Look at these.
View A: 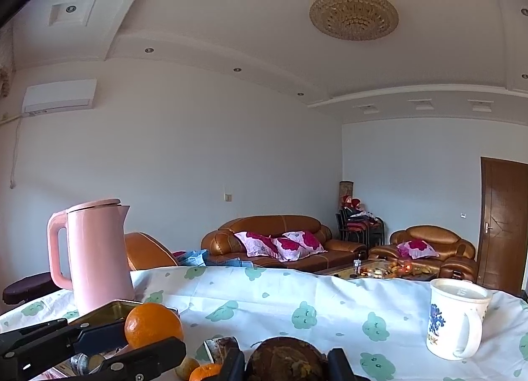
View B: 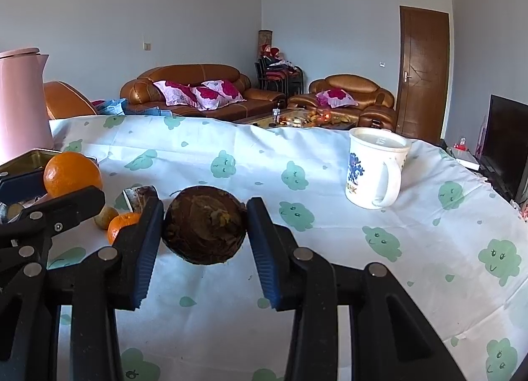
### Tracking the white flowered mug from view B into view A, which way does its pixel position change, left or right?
right

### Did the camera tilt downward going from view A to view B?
yes

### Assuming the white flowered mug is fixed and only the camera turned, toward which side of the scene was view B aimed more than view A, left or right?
right

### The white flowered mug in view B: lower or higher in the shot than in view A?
higher

